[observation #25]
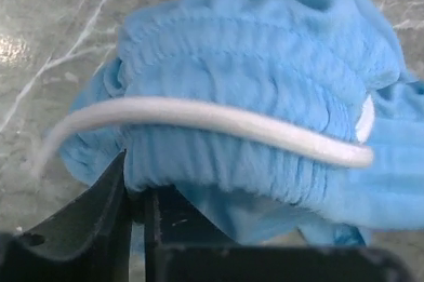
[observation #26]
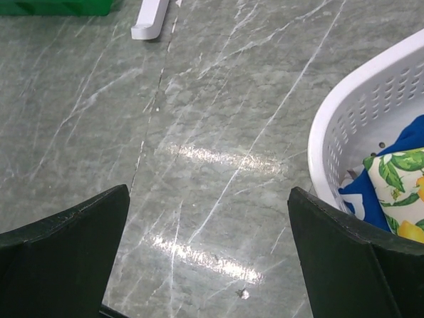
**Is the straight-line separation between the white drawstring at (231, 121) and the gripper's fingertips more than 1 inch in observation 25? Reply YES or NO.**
YES

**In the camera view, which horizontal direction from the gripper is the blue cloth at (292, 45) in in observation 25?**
right

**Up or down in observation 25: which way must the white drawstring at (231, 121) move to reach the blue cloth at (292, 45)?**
up

